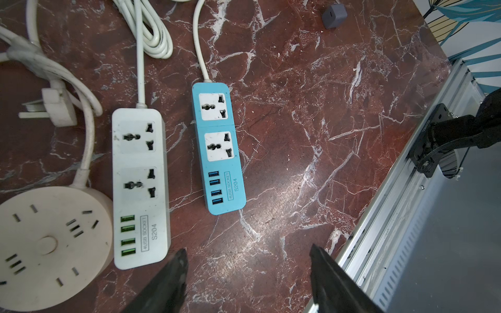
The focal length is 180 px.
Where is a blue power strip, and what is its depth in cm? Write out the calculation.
Location: (213, 112)
Edge pixels: (207, 82), (227, 212)
Size in the image = sqrt((227 - 207)^2 + (212 - 82)^2) = 132 px
Actual size ≈ 15.9 cm
Depth = focal length * actual size / size in the image = 180 * 15.9 / 132 = 21.7 cm
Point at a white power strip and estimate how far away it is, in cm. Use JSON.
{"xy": [141, 222], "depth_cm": 18.6}
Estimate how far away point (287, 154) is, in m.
0.291
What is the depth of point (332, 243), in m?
0.294
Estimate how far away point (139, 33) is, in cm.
21.4
